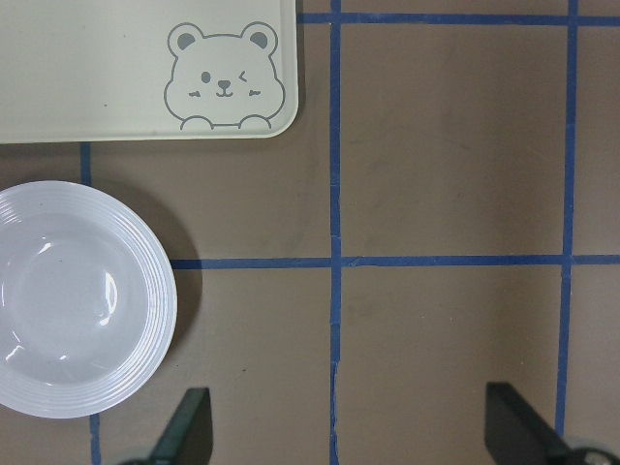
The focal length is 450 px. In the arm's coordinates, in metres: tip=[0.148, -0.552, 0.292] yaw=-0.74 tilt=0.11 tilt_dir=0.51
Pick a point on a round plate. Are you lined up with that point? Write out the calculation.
Round plate: at (67, 301)
Going straight down, the gripper lands at: (314, 287)
Error right in the picture ≈ -0.247 m
Error up in the picture ≈ -0.008 m
Picture right, in the arm's axes = (cos(yaw), sin(yaw)) = (cos(-0.74), sin(-0.74)) = (0.738, -0.674)
Picture up, in the arm's axes = (-sin(yaw), cos(yaw)) = (0.674, 0.738)
Move = error right × picture right + error up × picture up = -0.247 × (0.738, -0.674) + (-0.008) × (0.674, 0.738) = (-0.188, 0.161) m
Target = tip + move = (0.148, -0.552) + (-0.188, 0.161) = (-0.040, -0.391) m
Distance to move = √((-0.188)² + 0.161²) = 0.248 m
Lined up (within 0.02 m)? 0.248 ≥ 0.02, so no
